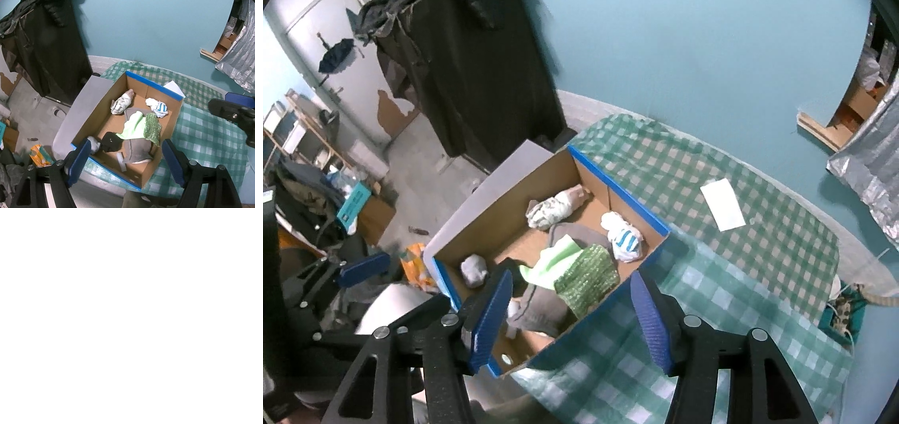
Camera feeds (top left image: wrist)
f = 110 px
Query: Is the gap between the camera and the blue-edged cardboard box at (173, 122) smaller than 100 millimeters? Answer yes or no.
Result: No.
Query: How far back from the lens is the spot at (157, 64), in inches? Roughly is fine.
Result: 37
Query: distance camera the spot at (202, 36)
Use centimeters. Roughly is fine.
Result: 54
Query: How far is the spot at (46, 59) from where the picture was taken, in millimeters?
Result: 562
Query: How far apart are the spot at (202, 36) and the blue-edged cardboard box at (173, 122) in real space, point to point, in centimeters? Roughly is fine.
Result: 69
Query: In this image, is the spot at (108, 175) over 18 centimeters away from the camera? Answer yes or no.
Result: Yes.
